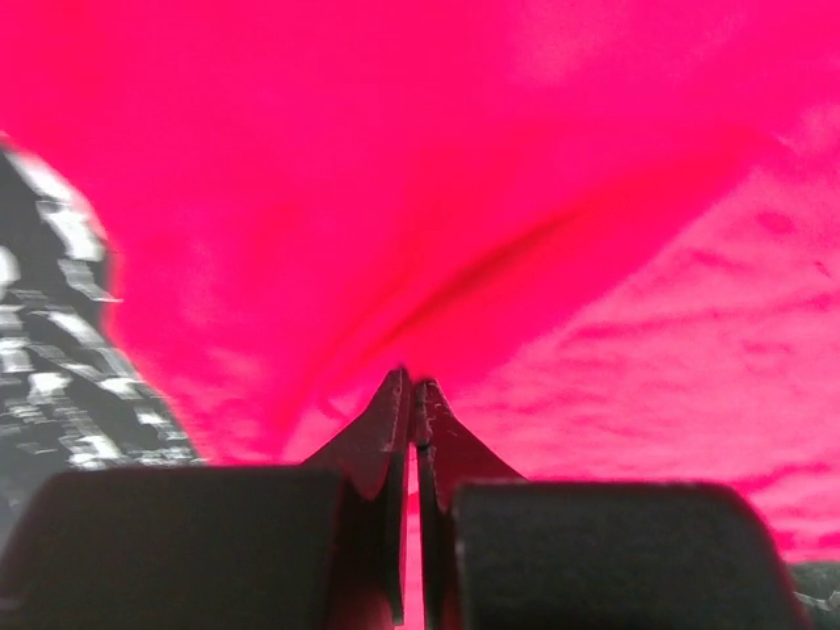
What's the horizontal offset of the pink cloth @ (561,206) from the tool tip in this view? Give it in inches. right: 1.8
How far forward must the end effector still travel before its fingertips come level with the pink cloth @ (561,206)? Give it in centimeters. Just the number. 5.0
